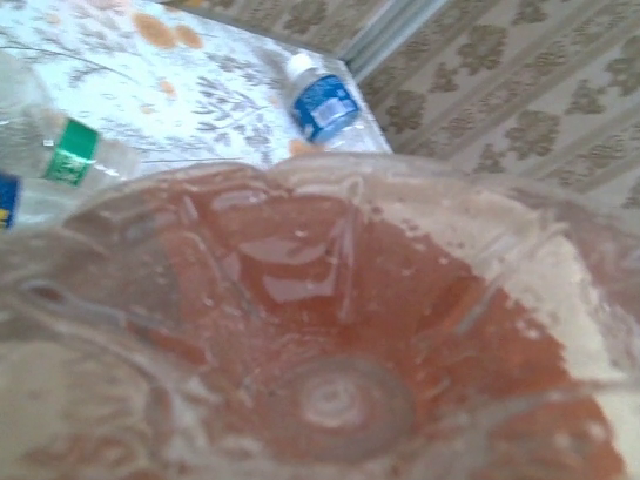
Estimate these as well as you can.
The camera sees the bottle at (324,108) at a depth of 477 millimetres.
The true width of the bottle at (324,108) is 62 millimetres.
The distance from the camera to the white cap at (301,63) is 494 millimetres.
